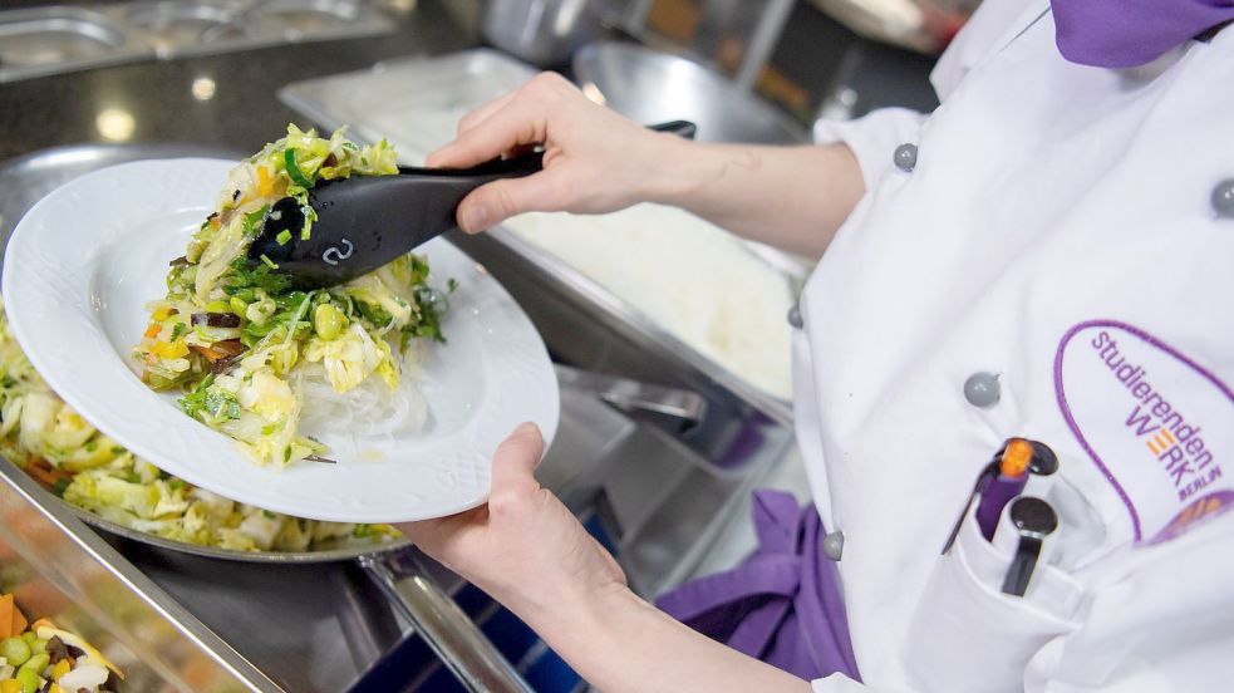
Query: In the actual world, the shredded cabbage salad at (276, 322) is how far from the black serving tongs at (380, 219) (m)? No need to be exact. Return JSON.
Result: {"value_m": 0.07}
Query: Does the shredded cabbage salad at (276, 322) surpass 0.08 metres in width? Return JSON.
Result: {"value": true}
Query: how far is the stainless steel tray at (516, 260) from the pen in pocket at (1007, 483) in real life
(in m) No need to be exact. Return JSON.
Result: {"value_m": 0.44}
